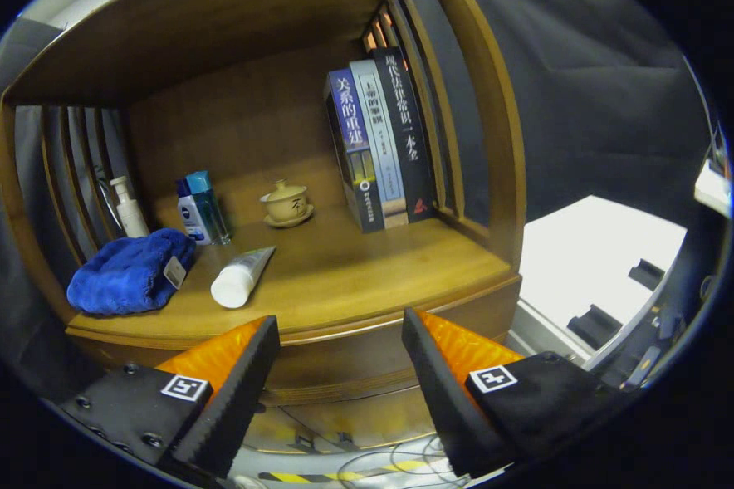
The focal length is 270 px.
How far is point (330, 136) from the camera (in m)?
0.534
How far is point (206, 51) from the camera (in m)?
0.356
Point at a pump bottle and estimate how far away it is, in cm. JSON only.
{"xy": [129, 208], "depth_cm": 42.0}
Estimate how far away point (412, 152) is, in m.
0.348
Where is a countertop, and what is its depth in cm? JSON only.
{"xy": [362, 273], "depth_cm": 27.3}
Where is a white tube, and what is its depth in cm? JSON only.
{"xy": [240, 278], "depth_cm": 25.2}
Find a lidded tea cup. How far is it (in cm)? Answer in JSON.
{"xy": [286, 202], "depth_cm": 46.4}
